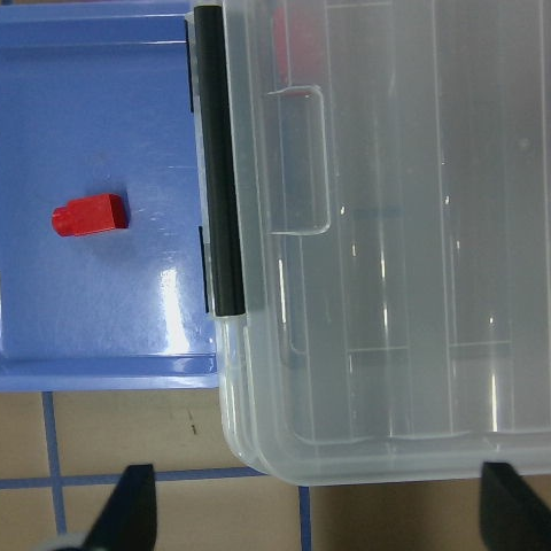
**Explaining to a person looking back at the camera: is the red block at pixel (99, 212) on their right or left relative to the black bar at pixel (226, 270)?**
right

**If a scanner swept across the photo starting from its left edge, which would it reach first, the red block at pixel (99, 212) or the black bar?**
the red block

**If a depth image from this camera shows near things brighter, would the black bar appear brighter than the red block at pixel (99, 212)?**
yes

